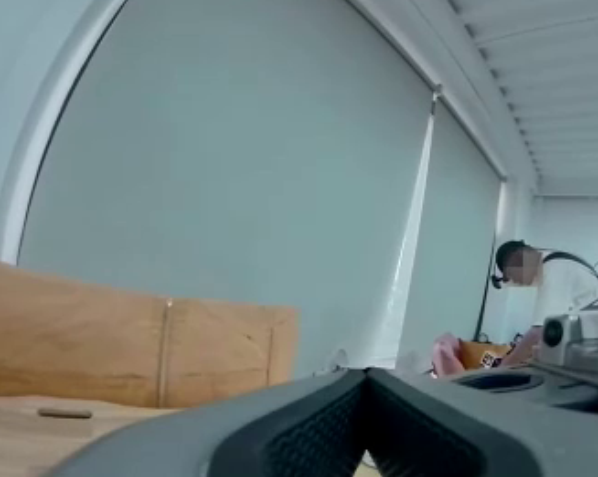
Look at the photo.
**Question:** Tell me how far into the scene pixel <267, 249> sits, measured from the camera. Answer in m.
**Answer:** 1.114 meters

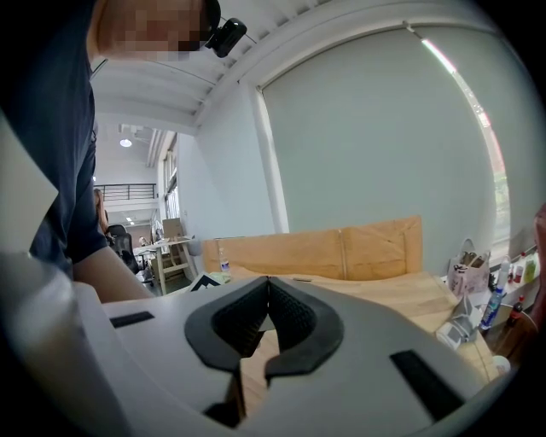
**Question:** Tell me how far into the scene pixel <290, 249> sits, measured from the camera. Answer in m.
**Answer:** 0.823 meters

